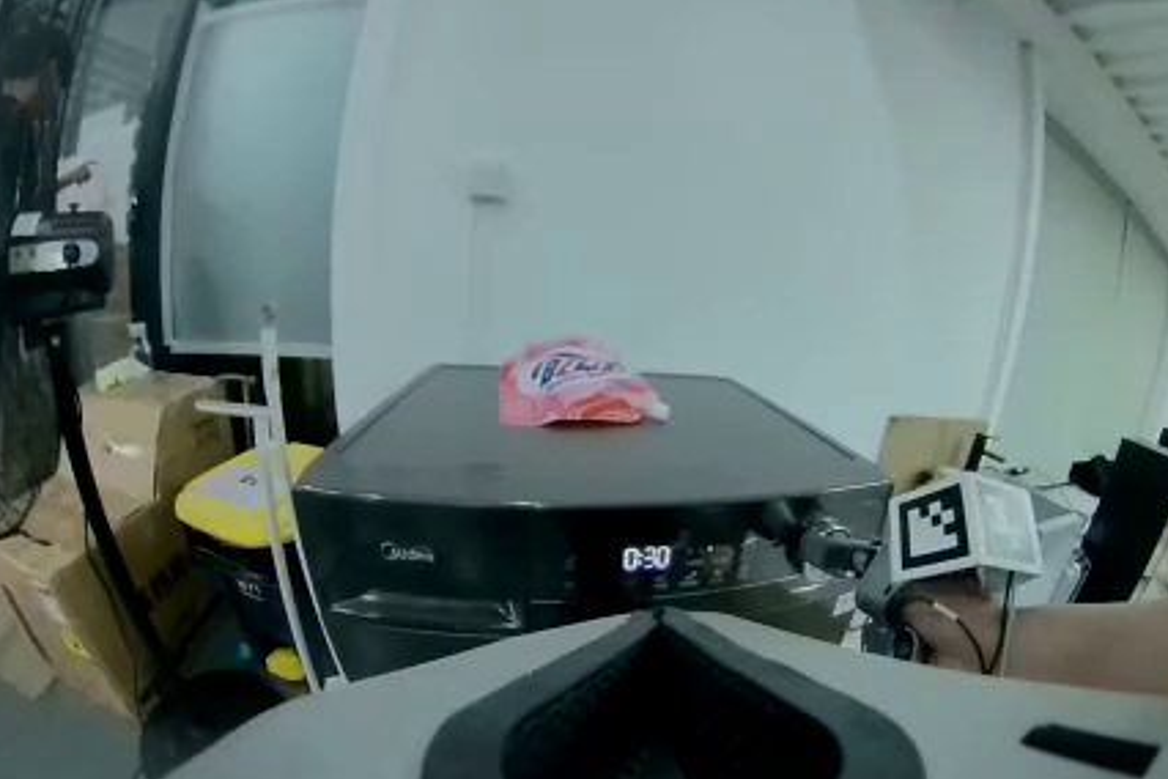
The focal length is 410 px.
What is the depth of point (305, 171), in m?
0.97
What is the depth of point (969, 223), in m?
1.22
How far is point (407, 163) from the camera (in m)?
0.80
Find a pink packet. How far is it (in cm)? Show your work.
Location: (560, 385)
Edge pixels: (500, 381), (642, 381)
Apparent size = 642 - 500 = 142 px
Physical size ≈ 19.6 cm
Distance from the camera = focal length × physical size / apparent size = 410 × 19.6 / 142 = 56.6 cm
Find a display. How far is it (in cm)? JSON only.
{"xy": [640, 560], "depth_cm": 33.6}
